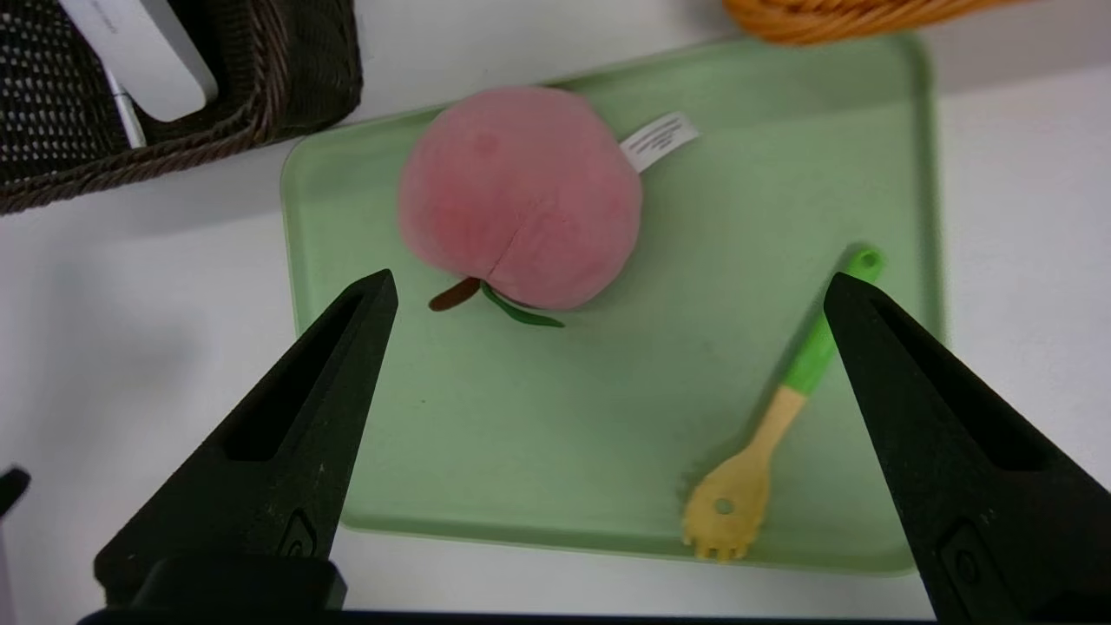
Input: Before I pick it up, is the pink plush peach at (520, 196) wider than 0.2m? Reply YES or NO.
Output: NO.
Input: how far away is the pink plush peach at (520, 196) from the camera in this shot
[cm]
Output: Somewhere near 24cm.
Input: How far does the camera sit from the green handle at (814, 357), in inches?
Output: The depth is 11in.
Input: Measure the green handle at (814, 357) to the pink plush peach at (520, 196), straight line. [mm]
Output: About 161mm apart.
